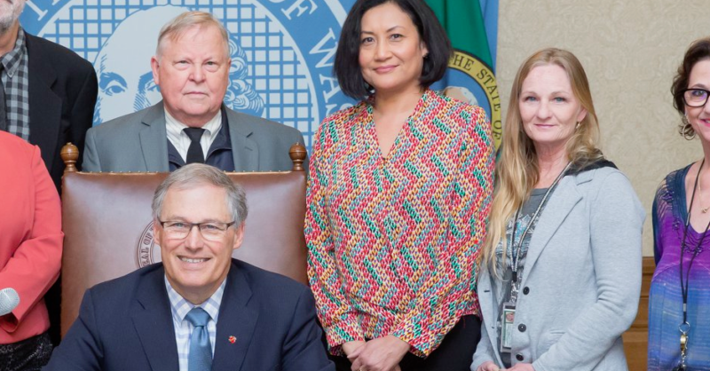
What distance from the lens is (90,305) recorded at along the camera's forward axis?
8.08ft

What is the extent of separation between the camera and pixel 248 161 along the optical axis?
123 inches

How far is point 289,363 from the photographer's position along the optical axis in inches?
97.4

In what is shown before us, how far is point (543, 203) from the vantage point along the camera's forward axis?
277 cm

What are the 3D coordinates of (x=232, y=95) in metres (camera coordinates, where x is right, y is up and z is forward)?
(-0.45, 0.33, 4.28)

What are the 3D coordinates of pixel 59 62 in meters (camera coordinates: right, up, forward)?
(-0.84, 0.35, 3.27)

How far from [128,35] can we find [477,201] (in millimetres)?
1809

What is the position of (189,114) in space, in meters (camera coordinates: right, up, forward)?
(-0.43, 0.18, 3.04)

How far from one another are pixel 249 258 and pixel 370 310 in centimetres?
36

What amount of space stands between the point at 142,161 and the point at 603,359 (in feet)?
4.13

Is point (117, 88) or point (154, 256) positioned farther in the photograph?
point (117, 88)

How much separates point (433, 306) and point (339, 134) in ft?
1.66

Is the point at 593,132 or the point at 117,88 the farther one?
the point at 117,88

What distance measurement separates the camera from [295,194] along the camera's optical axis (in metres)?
3.01

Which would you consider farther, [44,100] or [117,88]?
[117,88]

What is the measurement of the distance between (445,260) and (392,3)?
0.67m

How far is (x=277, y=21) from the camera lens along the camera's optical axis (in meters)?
4.26

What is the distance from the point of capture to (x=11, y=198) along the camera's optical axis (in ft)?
9.01

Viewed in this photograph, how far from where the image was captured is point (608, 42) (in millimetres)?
4534

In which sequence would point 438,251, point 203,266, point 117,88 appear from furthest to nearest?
1. point 117,88
2. point 438,251
3. point 203,266

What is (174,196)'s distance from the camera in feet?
7.95

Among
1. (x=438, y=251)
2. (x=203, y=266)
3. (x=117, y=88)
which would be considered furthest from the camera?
(x=117, y=88)

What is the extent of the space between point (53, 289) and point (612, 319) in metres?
1.45
